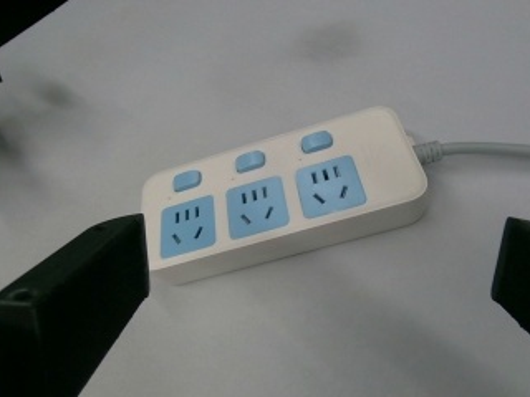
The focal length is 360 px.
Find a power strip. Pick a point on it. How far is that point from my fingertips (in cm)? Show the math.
Where the fingertips would meet: pixel (311, 219), depth ≈ 11.2 cm
Power strip: pixel (320, 186), depth ≈ 20.0 cm
Ahead = object depth - fingertip depth = 20.0 - 11.2 = 8.8 cm
Right of the fingertips ≈ 1.2 cm
Down from the fingertips ≈ -1.3 cm
Total distance = √(ahead² + right² + down²) = √(8.8² + 1.2² + (-1.3)²) = 9.0 cm
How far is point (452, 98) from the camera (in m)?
0.242
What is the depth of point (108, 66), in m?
0.383
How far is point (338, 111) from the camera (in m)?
0.263
